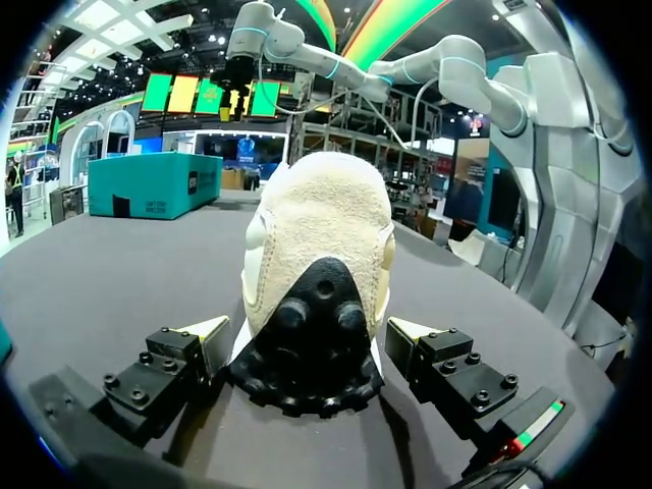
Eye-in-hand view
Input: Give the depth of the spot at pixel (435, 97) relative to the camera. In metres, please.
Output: 3.43
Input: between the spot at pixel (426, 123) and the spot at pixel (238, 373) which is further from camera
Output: spot at pixel (426, 123)
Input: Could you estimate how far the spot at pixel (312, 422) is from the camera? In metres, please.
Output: 0.08
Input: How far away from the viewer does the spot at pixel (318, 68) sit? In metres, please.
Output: 0.53
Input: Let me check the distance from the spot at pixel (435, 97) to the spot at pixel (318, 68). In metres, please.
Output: 4.71
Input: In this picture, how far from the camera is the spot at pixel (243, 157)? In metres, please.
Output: 5.23
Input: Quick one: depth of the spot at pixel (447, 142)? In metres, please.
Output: 3.95
